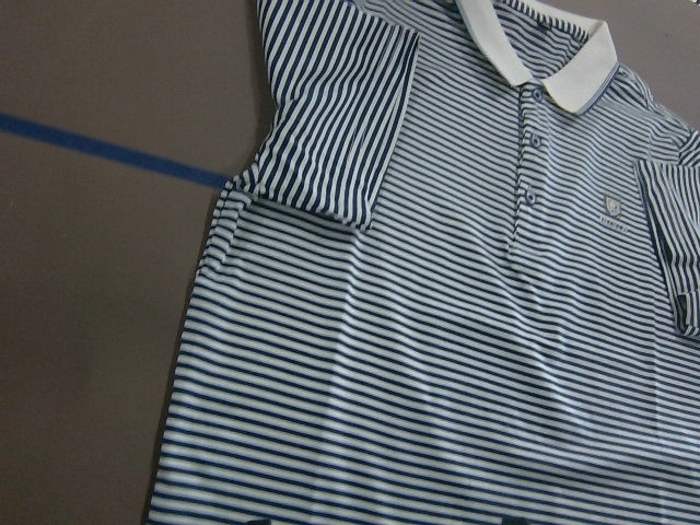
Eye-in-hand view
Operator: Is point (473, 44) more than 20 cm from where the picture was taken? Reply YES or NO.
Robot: YES
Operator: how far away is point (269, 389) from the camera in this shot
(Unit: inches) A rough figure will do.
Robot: 11
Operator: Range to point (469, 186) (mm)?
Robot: 376
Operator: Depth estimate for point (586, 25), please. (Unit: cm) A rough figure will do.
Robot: 47
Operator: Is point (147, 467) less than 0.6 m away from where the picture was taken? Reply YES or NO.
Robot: YES
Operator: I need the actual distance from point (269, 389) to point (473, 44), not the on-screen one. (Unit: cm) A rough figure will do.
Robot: 32
